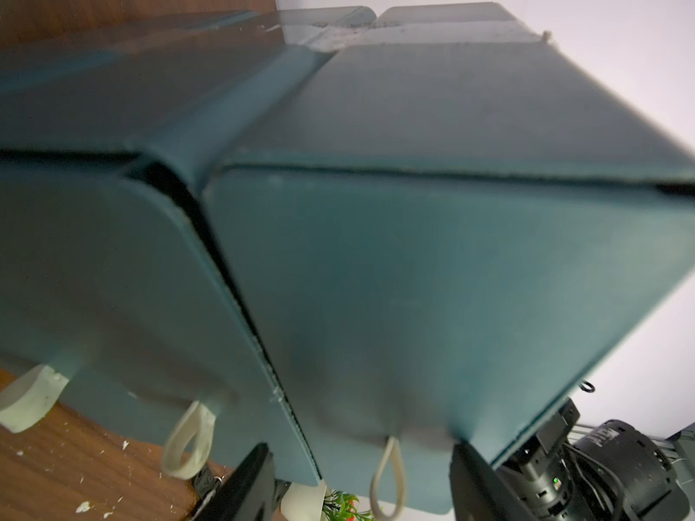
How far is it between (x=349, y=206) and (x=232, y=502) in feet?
0.229

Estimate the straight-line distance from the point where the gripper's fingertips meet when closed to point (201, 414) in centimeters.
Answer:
6.3

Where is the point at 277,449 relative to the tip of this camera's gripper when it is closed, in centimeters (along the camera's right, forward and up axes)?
(-3.6, 3.5, -2.1)

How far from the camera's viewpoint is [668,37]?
0.353 metres

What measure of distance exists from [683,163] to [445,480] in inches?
4.71

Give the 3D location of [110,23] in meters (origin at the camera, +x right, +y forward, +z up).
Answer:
(-0.141, 0.193, 0.132)

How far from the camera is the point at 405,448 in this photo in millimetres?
99

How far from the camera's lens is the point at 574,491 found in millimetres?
205

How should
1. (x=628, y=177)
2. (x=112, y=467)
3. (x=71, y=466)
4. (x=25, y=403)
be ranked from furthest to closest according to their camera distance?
(x=112, y=467)
(x=71, y=466)
(x=25, y=403)
(x=628, y=177)

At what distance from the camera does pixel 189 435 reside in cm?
10.6

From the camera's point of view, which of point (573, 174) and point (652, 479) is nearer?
point (573, 174)

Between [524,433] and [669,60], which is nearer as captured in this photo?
[524,433]

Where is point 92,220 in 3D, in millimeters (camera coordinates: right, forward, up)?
(-46, 56, 7)

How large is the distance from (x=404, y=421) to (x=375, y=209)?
0.068m

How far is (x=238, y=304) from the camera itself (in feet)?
0.217

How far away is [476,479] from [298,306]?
0.060 metres

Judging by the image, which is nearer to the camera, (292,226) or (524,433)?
(292,226)

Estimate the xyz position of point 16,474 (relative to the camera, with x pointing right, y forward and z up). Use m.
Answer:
(-0.171, 0.152, -0.104)

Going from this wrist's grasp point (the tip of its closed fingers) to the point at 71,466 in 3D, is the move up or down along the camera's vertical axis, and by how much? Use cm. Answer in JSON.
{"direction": "down", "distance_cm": 6.0}

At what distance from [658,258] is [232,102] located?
0.078 meters

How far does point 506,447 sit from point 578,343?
0.169ft

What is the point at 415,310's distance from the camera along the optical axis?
55mm

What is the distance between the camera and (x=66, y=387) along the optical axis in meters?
0.140

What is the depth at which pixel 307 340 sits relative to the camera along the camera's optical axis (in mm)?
69

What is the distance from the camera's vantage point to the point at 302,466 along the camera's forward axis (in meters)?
0.138

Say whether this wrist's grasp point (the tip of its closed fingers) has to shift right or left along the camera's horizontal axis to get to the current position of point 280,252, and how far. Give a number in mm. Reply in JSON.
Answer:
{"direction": "left", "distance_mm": 16}

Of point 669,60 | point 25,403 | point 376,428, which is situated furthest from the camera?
point 669,60
